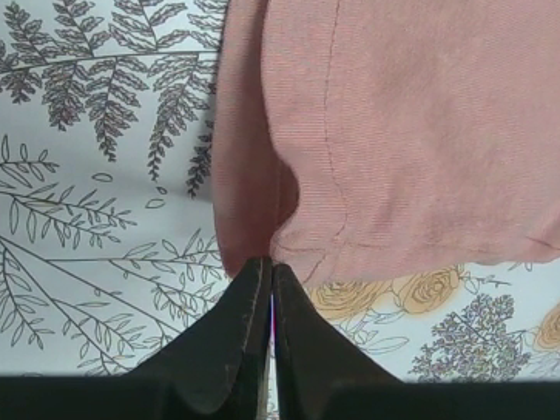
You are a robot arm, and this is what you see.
In this image, the depth of pixel (97, 199) is roughly 0.156 m.
Between pixel (246, 11) and pixel (554, 47), the one more in the foreground is pixel (246, 11).
Pixel (477, 36) has a depth from the camera of 0.170 m.
Pixel (369, 309) sits 0.227 m from the camera.
